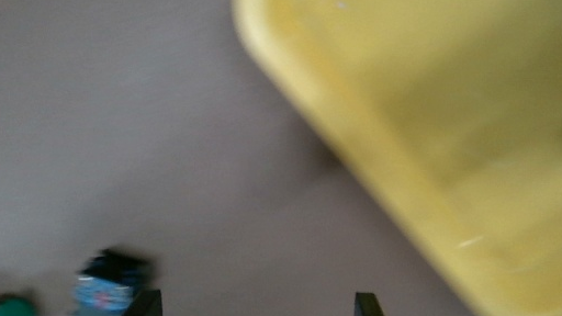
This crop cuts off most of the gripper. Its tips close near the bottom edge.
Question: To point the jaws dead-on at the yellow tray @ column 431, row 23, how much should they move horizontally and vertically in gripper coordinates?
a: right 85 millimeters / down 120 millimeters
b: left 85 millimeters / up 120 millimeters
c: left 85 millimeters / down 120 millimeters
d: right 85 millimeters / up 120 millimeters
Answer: d

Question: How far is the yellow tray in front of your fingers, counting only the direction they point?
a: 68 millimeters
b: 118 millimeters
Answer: a

